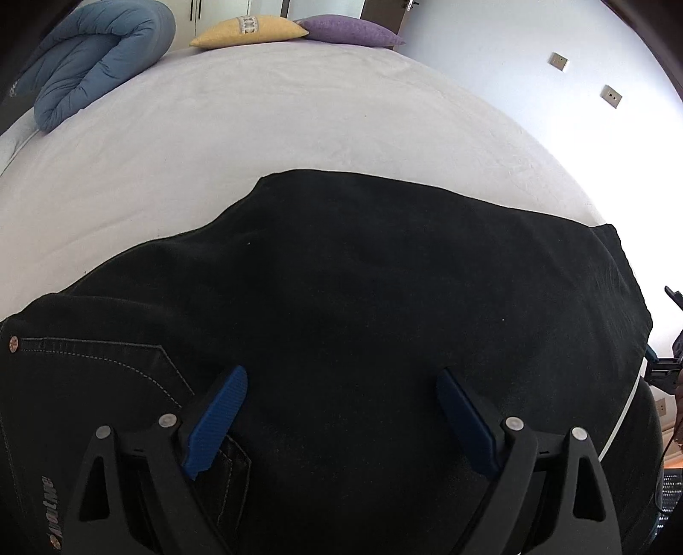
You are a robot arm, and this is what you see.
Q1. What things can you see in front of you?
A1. Black garment, bed, yellow and purple pillows, rolled blue quilt, wall outlets

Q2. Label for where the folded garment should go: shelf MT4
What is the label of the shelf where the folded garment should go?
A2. MT4

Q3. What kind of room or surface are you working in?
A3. A bed in a bedroom

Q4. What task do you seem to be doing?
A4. I seem to be handling or folding a black garment laid out on a bed.

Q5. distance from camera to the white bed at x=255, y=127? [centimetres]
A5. About 22.1 centimeters.

